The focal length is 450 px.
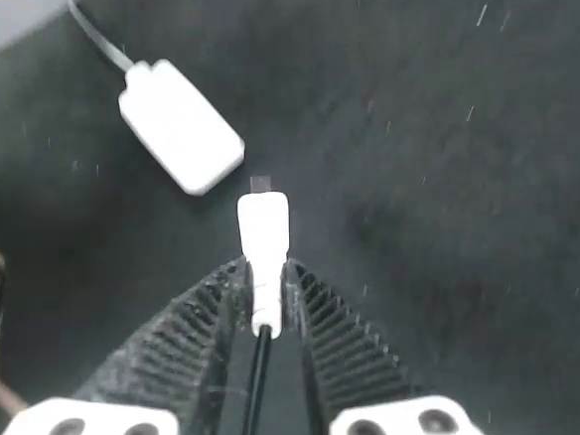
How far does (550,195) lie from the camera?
0.21 meters

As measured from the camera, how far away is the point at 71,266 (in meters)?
0.21

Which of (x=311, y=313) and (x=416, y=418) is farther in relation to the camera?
(x=311, y=313)

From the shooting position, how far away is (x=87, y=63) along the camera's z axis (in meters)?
0.20

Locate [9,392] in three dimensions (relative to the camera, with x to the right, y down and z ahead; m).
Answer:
(-0.134, 0.084, 0.217)

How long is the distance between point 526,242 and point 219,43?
16.7cm

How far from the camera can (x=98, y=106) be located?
202mm

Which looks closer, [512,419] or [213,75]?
[213,75]

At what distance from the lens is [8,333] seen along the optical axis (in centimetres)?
21.4

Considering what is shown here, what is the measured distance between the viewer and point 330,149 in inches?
8.07

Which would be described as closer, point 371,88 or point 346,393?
point 346,393

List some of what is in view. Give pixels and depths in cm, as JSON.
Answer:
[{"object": "white plug", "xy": [262, 227], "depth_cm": 12.8}, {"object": "outlet socket", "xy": [182, 126], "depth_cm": 18.8}]

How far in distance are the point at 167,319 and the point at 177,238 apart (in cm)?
11.2

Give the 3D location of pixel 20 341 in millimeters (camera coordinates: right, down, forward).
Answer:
(-127, 58, 215)

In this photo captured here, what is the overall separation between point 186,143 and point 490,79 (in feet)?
0.45

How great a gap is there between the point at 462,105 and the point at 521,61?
0.107ft

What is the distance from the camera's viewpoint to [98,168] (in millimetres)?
205

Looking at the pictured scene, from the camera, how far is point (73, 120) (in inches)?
7.99
